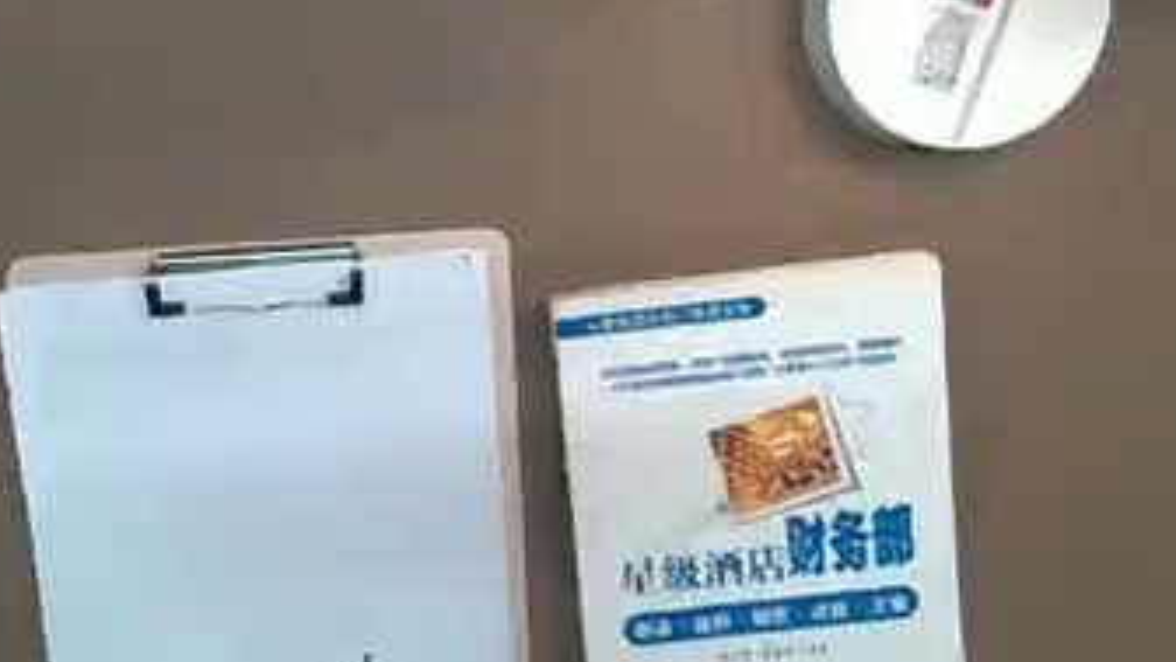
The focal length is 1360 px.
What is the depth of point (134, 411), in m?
0.606
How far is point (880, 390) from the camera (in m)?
0.594
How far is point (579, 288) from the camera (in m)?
0.603
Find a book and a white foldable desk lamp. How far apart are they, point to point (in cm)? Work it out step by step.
Book: at (761, 411), depth ≈ 59.7 cm
White foldable desk lamp: at (957, 5), depth ≈ 54.9 cm
Gap in the image plane ≈ 18.3 cm
Depth gap = 59.7 − 54.9 = 4.8 cm
Total distance = √(gap in the image plane² + depth gap²) = √(18.3² + 4.8²) = 18.9 cm
